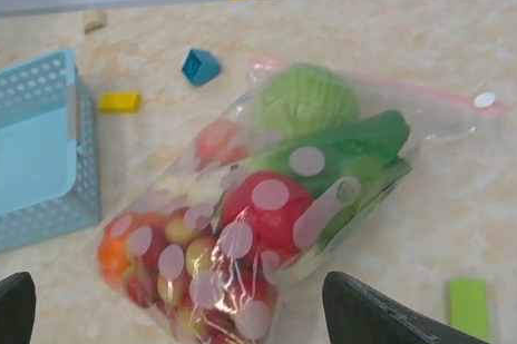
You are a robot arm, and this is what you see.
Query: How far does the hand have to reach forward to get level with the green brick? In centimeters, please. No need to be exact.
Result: Still 12 cm.
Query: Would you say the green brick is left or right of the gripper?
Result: Looks like right.
